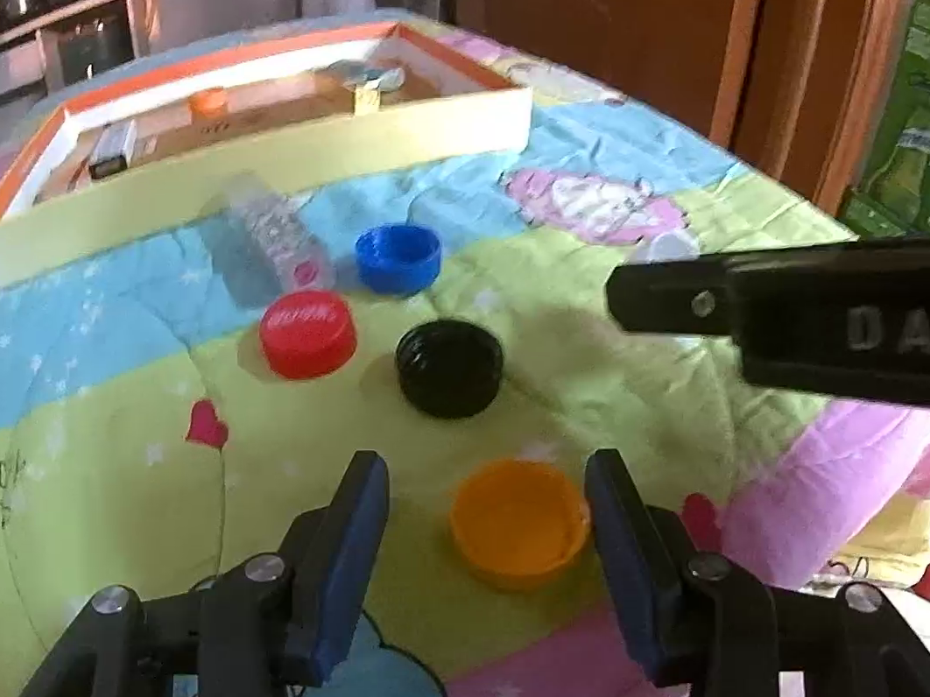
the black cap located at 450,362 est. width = 3 cm
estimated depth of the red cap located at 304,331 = 15 cm
